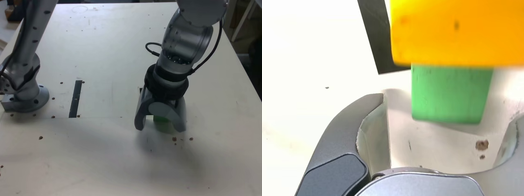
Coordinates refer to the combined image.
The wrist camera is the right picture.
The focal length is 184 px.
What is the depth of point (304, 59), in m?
0.157
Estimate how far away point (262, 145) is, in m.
0.255
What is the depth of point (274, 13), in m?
0.141
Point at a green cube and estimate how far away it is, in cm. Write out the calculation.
Position in the image: (450, 93)
Edge pixels: (411, 93), (487, 96)
Apparent size = √((487 − 411)² + (96 − 93)²) = 76 px
Actual size ≈ 4.1 cm
Distance = focal length × actual size / apparent size = 184 × 4.1 / 76 = 9.9 cm
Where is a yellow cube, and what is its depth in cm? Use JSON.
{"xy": [461, 32], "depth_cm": 4.5}
